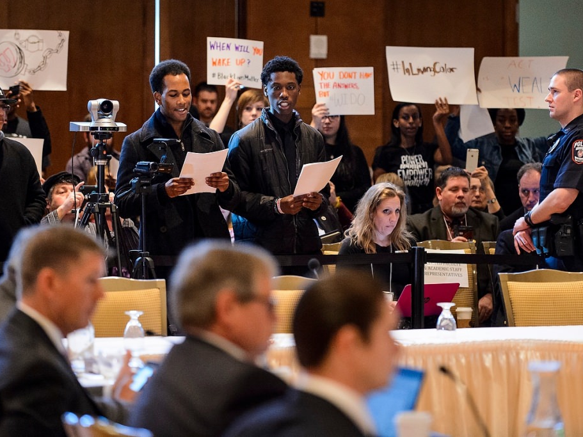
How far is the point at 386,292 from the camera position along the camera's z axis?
6.97 m

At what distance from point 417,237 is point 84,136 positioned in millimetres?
3544

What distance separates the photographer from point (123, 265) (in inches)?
369

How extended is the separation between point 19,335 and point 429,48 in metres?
10.4

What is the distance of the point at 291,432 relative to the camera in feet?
9.30

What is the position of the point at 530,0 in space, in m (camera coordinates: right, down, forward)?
(2.45, -2.24, 18.34)

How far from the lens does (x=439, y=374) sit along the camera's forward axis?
680 cm

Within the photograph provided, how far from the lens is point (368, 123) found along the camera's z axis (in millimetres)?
16352

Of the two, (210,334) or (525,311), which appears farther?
(525,311)

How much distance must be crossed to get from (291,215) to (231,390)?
6.14 metres

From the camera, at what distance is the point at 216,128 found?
12320mm

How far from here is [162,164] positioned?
8.83 metres

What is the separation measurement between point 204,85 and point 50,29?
2.68 metres

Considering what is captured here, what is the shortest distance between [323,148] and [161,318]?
257 cm

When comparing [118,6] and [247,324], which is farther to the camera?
[118,6]

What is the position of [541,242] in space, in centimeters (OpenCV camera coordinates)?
(138, 13, 986)

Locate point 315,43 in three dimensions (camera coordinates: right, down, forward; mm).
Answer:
(211, -1557, 15936)

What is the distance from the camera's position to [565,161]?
9727 millimetres

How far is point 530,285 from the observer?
880 centimetres

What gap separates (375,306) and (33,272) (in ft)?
4.53

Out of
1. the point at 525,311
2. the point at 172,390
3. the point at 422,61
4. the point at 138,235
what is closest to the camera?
the point at 172,390

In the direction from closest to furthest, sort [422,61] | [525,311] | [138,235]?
[525,311]
[138,235]
[422,61]
